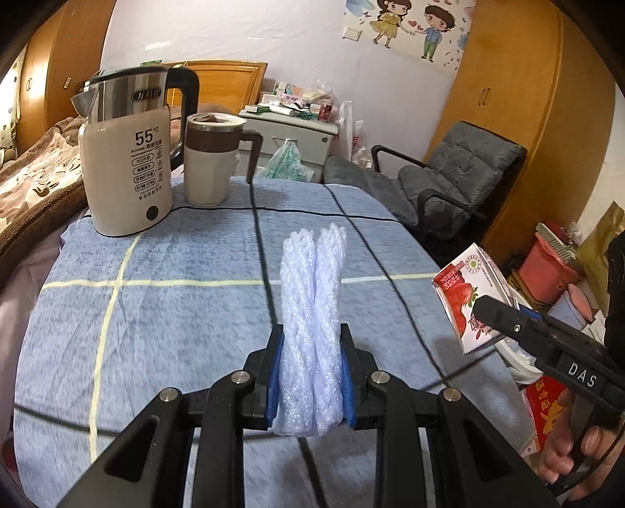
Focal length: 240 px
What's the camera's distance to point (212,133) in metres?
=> Depth: 0.264 m.
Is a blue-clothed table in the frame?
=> yes
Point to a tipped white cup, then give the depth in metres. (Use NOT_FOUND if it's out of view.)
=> NOT_FOUND
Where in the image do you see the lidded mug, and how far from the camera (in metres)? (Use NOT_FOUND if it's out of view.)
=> (209,156), 0.285 m
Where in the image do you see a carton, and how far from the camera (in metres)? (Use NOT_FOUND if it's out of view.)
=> (469,289), 0.152 m
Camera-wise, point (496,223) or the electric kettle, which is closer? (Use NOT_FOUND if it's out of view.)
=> It looks like the electric kettle is nearer.
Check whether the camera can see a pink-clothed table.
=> no
